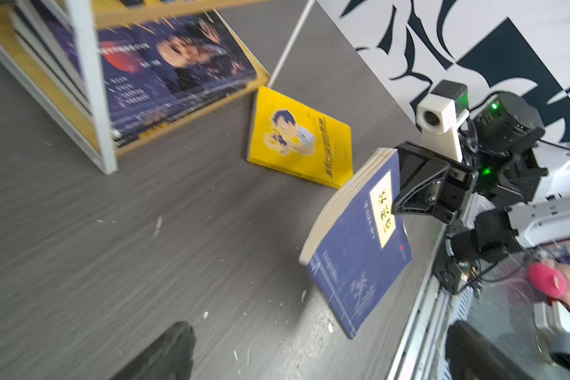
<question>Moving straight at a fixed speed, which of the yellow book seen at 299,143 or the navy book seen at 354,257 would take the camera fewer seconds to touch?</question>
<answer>The navy book</answer>
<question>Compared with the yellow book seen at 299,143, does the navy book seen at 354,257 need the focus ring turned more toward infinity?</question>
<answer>No</answer>
